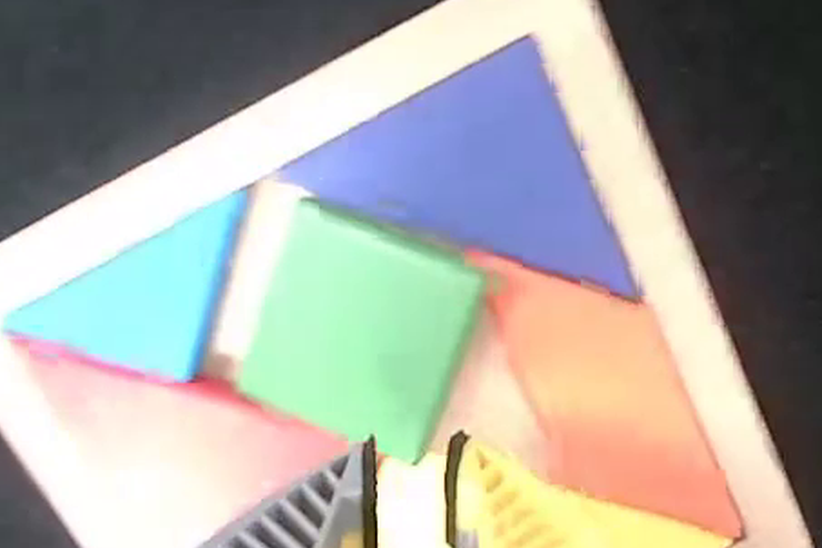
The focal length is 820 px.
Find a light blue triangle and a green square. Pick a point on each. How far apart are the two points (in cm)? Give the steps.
Light blue triangle: pixel (129, 300), depth ≈ 14.5 cm
Green square: pixel (365, 327), depth ≈ 14.1 cm
Difference in the image plane ≈ 4.2 cm
Depth difference = 14.5 − 14.1 = 0.4 cm
Straight-line distance = √(difference in the image plane² + depth difference²) = √(4.2² + 0.4²) = 4.2 cm
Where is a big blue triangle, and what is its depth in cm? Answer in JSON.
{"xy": [454, 173], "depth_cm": 14.1}
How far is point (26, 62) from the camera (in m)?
0.139
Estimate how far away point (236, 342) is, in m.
0.149
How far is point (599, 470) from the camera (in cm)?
15.7
